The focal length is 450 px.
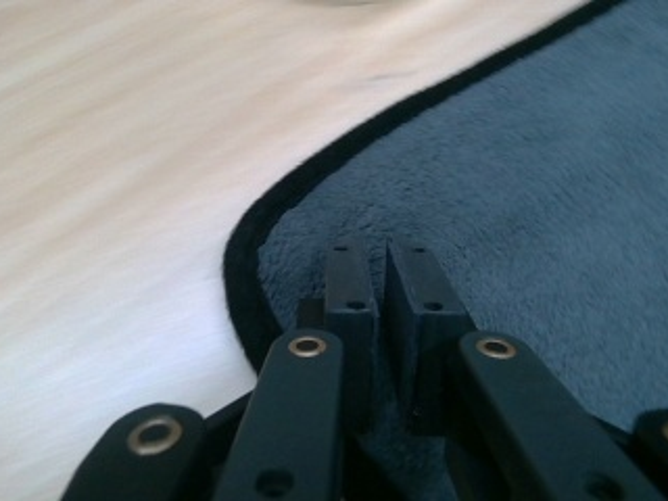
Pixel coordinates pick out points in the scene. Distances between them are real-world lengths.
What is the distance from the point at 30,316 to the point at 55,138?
58 millimetres

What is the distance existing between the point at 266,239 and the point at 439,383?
0.188 feet

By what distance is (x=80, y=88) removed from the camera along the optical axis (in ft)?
0.491

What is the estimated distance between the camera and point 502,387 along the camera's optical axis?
6.1 cm

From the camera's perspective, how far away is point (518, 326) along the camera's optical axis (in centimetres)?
9.8

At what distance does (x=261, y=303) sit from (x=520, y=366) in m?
0.061

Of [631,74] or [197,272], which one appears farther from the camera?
[631,74]

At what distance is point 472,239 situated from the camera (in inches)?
4.32

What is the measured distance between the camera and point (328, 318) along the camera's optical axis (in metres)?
0.077

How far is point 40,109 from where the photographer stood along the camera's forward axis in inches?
5.72

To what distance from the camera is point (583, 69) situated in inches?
5.97

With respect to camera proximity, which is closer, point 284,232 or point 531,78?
point 284,232

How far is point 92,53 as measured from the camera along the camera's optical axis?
15.7cm

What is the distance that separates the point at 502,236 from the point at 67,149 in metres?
0.129

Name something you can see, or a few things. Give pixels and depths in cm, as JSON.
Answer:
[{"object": "cloth", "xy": [566, 209], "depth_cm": 11.7}]

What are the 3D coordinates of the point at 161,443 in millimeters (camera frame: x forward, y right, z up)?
(56, -21, -24)

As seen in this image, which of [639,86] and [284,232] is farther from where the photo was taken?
[639,86]

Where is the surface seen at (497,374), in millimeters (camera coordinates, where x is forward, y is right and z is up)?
(63, 23, -17)
